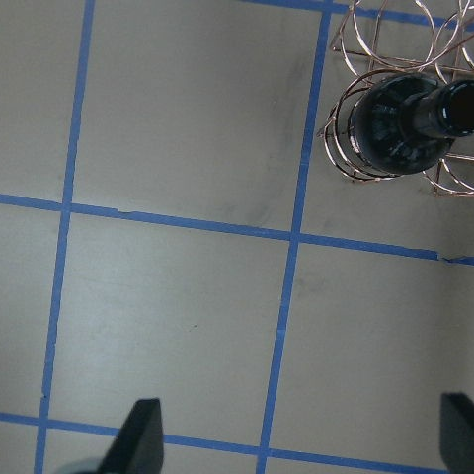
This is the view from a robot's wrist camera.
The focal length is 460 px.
The move that takes the tool tip to the bottle at x=407, y=120, in its own frame, is 8 centimetres right, 12 centimetres up and 14 centimetres forward.
